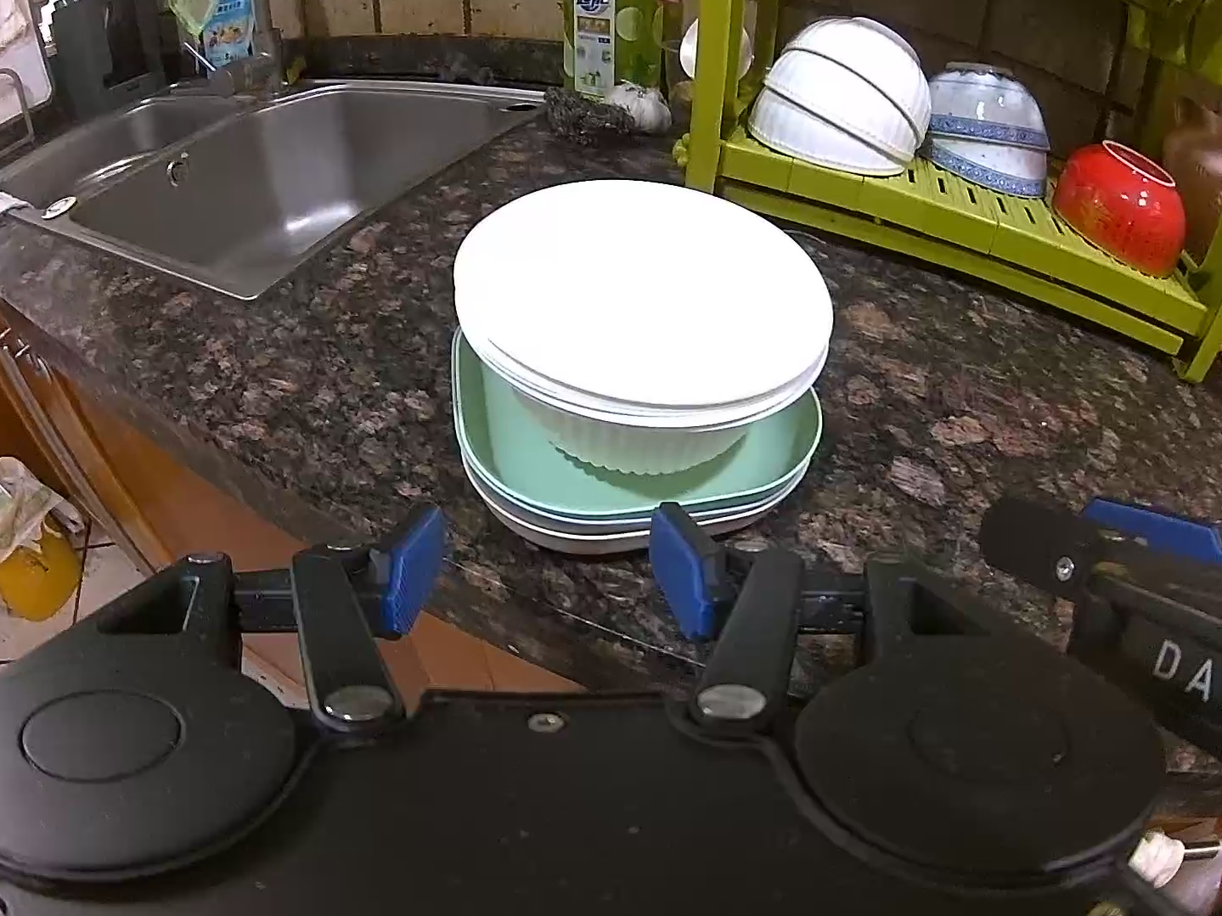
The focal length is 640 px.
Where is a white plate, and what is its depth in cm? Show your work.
Pixel: (629, 291)
Edges: (454, 272), (831, 315)
Size in pixels = √((831 − 454)² + (315 − 272)²) = 379 px
Physical size ≈ 12.7 cm
Depth = focal length × physical size ÷ size in pixels = 640 × 12.7 ÷ 379 = 21.4 cm
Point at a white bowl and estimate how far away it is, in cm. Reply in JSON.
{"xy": [776, 123], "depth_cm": 38.2}
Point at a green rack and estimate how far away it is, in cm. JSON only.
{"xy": [960, 234], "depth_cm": 34.6}
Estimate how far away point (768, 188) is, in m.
0.402
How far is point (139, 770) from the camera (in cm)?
4.2
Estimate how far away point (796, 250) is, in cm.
22.7
